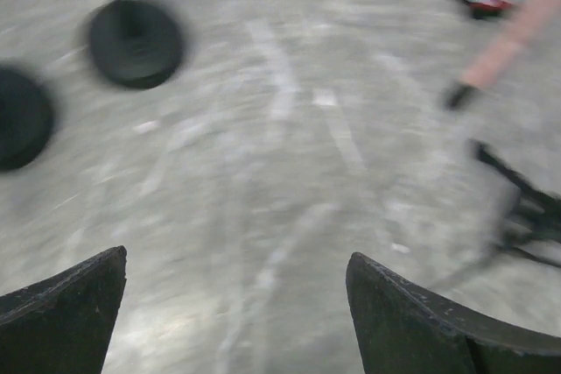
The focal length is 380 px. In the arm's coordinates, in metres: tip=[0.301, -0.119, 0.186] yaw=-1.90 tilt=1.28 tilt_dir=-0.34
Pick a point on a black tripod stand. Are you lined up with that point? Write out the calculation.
Black tripod stand: at (544, 218)
Spot straight below the gripper: (233, 313)
Gap right in the picture ≈ 0.216 m
Gap up in the picture ≈ 0.057 m
Picture right, in the arm's axes = (cos(yaw), sin(yaw)) = (cos(-1.90), sin(-1.90)) = (-0.323, -0.946)
Picture up, in the arm's axes = (-sin(yaw), cos(yaw)) = (0.946, -0.323)
Move = gap right × picture right + gap up × picture up = 0.216 × (-0.323, -0.946) + 0.057 × (0.946, -0.323) = (-0.016, -0.223) m
New position = tip + move = (0.301, -0.119) + (-0.016, -0.223) = (0.285, -0.342) m
Distance to move = √((-0.016)² + (-0.223)²) = 0.224 m
Lined up (within 0.02 m)? 0.224 ≥ 0.02, so no
